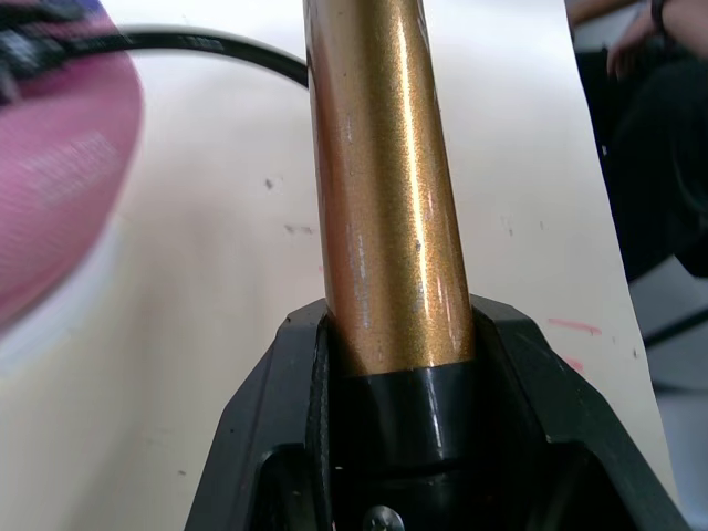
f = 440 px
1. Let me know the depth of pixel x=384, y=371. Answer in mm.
about 72 mm
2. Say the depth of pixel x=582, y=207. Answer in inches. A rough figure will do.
about 9 in
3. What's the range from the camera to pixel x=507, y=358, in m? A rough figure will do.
about 0.07 m
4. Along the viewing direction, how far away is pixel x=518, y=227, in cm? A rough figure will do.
about 21 cm
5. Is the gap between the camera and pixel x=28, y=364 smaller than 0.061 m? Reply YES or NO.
NO
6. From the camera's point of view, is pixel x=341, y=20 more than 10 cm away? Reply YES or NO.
NO
